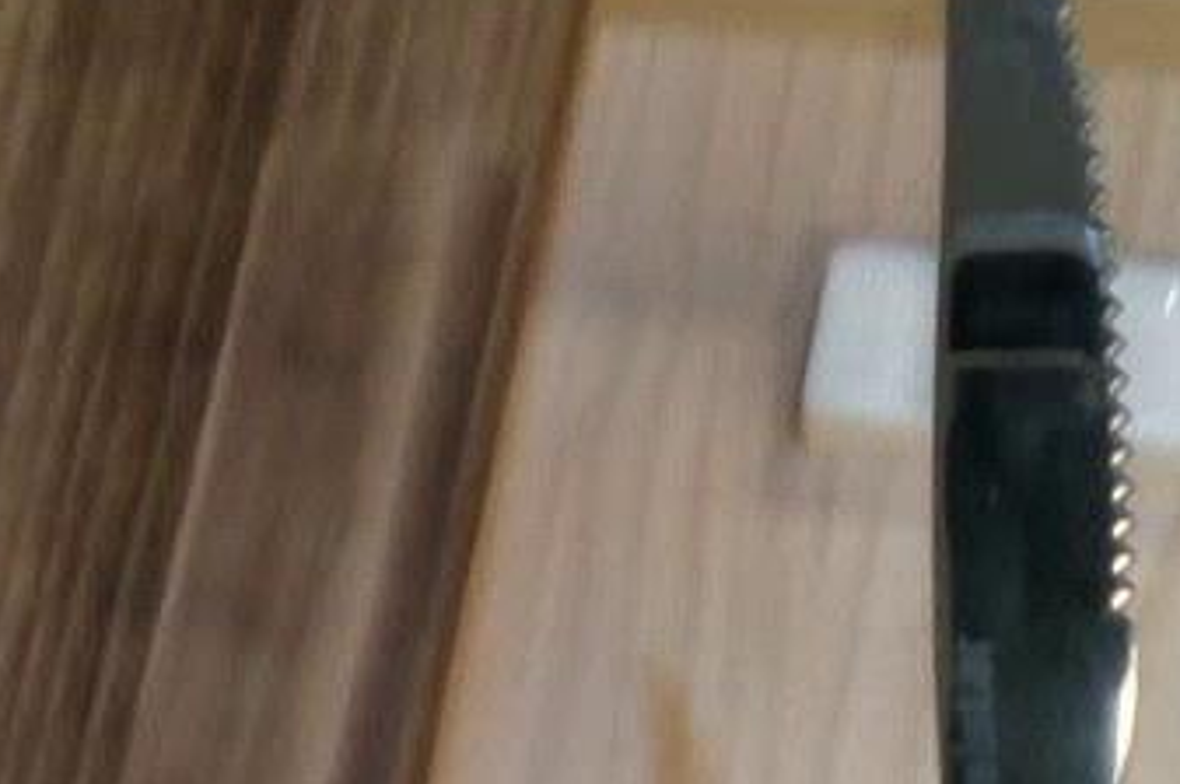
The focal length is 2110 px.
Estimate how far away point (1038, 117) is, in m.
0.160
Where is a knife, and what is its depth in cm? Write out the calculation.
Position in the image: (1031, 428)
Opposite edges: (936, 490), (1125, 490)
Apparent span = 1125 - 936 = 189 px
Real span: about 1.4 cm
Depth = focal length * real span / apparent span = 2110 * 1.4 / 189 = 15.6 cm
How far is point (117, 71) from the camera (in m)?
0.394
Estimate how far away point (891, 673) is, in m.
0.456
